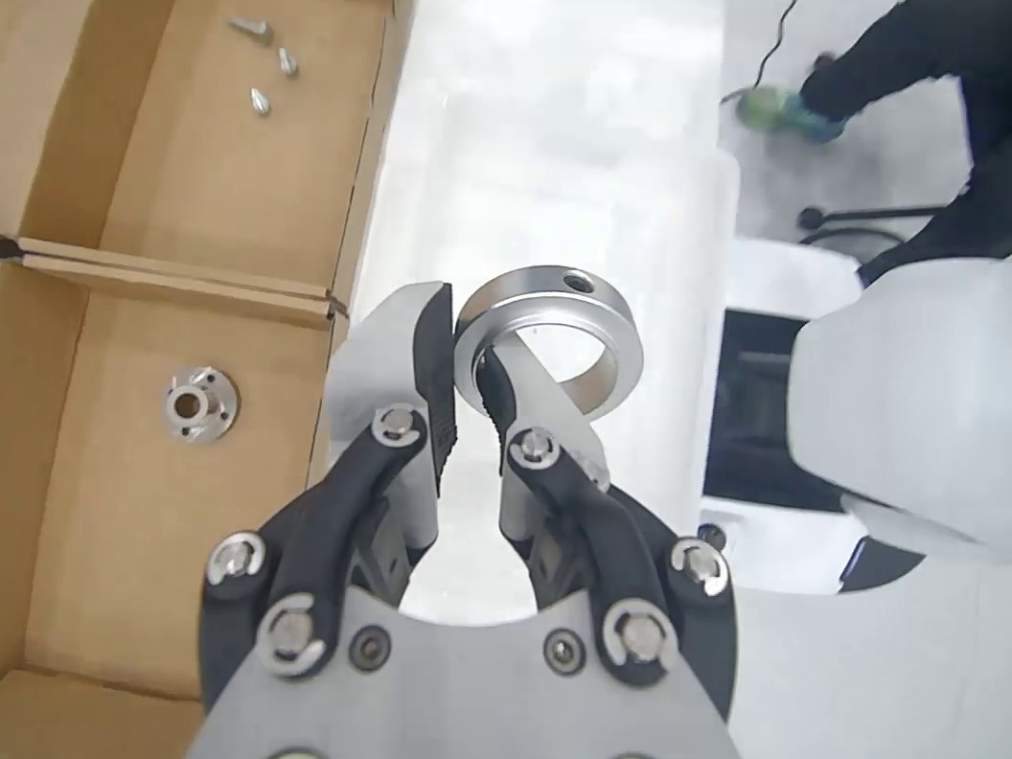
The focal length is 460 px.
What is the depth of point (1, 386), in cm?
29.3
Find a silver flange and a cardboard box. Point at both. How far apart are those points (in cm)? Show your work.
Silver flange: pixel (199, 402), depth ≈ 33.6 cm
Cardboard box: pixel (149, 227), depth ≈ 35.8 cm
Difference in the image plane ≈ 14.7 cm
Depth difference = 35.8 - 33.6 = 2.2 cm
Straight-line distance = √(difference in the image plane² + depth difference²) = √(14.7² + 2.2²) = 14.9 cm
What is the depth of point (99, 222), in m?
0.349
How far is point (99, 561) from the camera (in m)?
0.323
